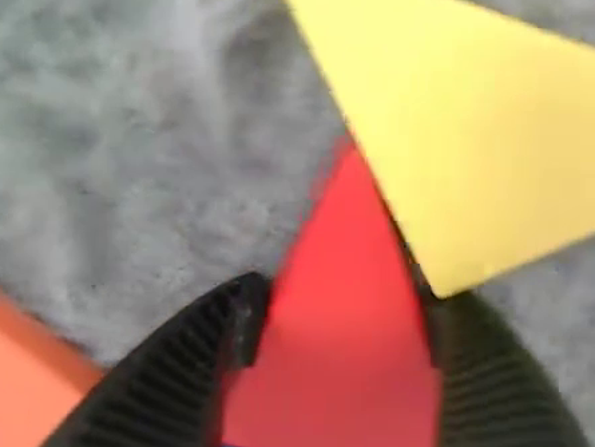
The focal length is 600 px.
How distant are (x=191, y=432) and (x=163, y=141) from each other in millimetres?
45

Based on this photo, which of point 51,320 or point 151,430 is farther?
point 51,320

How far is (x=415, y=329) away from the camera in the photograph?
0.111 meters

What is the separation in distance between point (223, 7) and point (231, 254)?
0.142 feet

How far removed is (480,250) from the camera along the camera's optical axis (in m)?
0.103

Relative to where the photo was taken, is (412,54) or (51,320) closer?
(412,54)

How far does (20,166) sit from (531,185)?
0.276 feet

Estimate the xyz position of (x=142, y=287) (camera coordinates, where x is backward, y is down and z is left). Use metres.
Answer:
(-0.114, 0.012, 0.028)

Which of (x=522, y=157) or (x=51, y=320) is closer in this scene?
(x=522, y=157)

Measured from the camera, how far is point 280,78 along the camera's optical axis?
94mm

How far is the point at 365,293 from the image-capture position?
0.354ft

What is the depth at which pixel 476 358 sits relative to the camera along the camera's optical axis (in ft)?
0.323

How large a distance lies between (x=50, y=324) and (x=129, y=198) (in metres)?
0.032

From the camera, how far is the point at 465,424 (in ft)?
0.282

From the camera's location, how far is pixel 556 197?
9.8cm

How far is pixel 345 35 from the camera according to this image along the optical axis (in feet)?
0.289

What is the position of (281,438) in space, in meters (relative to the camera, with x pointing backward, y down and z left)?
(-0.122, 0.042, 0.003)

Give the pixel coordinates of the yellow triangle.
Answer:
[498,131]
